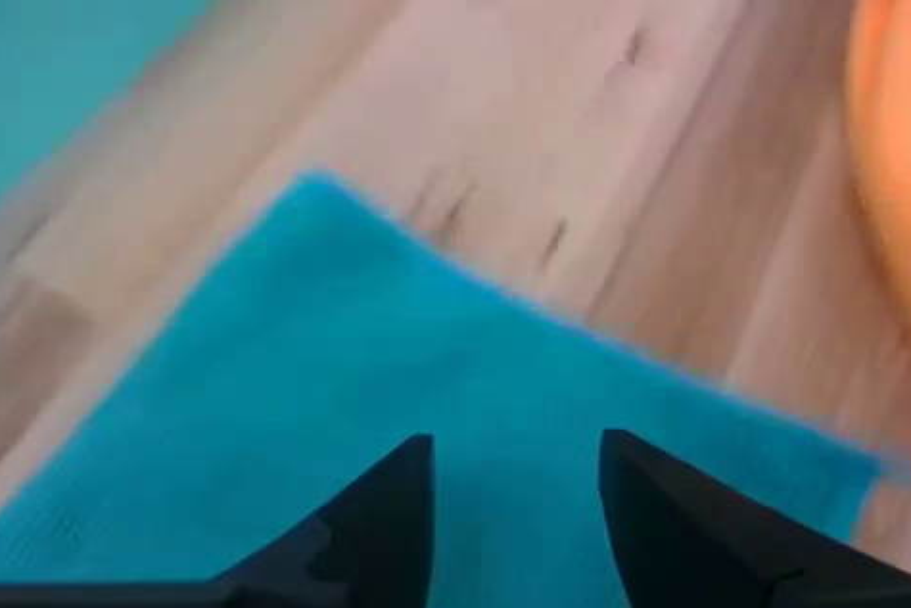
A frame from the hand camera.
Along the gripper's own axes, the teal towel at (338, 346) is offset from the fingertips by 3.8 cm to the left, 0.8 cm up and 3.9 cm forward.
